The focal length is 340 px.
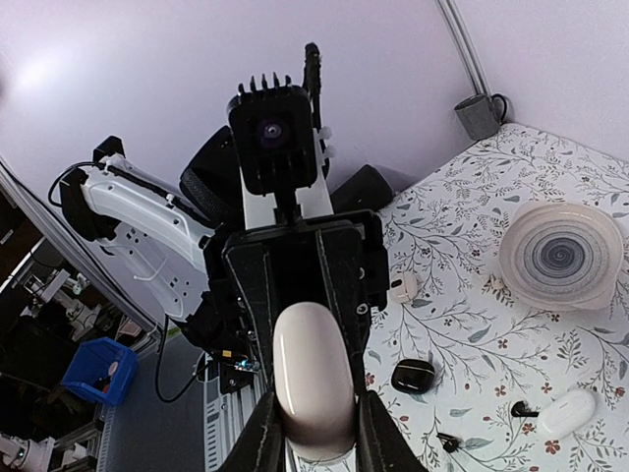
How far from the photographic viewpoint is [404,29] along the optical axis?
616 millimetres

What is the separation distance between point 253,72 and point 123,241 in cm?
40.5

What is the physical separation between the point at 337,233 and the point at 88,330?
1.41 metres

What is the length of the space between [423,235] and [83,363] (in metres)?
0.98

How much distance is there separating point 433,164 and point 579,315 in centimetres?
54.1

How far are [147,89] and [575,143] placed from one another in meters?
0.85

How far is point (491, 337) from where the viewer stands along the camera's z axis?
0.37 m

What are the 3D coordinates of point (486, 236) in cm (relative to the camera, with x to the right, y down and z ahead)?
(27.6, 0.4, 49.2)

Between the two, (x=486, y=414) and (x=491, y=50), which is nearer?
(x=486, y=414)

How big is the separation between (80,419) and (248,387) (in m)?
1.72

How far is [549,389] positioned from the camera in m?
0.28

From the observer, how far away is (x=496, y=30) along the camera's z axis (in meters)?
0.53

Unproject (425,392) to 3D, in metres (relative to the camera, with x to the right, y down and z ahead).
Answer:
(0.134, 0.194, 0.364)

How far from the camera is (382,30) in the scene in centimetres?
61.0

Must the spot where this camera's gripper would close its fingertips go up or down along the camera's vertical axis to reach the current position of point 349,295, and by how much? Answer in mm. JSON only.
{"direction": "up", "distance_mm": 27}

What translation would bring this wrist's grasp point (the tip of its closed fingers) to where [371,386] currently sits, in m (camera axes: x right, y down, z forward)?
(0.074, 0.151, 0.319)

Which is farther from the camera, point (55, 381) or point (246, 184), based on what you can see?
point (55, 381)

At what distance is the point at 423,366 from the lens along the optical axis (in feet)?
1.23

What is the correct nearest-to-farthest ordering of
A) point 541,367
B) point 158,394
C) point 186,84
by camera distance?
point 541,367 < point 186,84 < point 158,394

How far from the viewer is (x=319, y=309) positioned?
10.1 cm

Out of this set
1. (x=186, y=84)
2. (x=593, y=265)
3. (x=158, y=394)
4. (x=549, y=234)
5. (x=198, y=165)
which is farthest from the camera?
(x=158, y=394)

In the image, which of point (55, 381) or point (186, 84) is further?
point (55, 381)

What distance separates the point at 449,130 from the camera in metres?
0.75

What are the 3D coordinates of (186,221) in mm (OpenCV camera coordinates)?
(-127, -12, 313)

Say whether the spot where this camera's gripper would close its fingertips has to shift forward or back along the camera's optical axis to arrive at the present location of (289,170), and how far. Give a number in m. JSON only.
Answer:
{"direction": "forward", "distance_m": 0.060}

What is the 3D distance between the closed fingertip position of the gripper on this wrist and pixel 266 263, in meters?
0.08

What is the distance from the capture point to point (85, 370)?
0.77m
